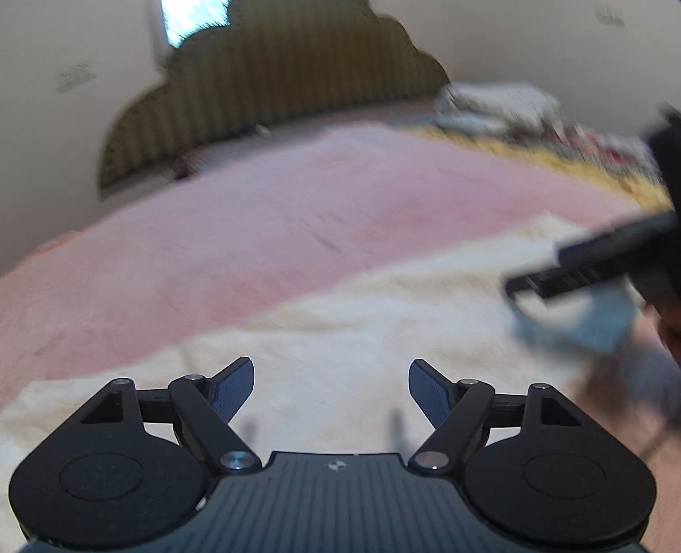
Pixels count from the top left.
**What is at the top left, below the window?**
It is a padded headboard with a scalloped edge.

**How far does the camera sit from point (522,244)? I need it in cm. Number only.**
32.0

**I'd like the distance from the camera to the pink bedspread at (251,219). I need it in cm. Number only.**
44.6

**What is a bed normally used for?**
Sleeping or resting.

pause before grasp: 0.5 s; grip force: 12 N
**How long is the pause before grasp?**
0.5 s

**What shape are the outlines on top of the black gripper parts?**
Round, like ovals.

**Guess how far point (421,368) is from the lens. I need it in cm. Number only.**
12.7

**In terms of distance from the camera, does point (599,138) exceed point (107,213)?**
nope

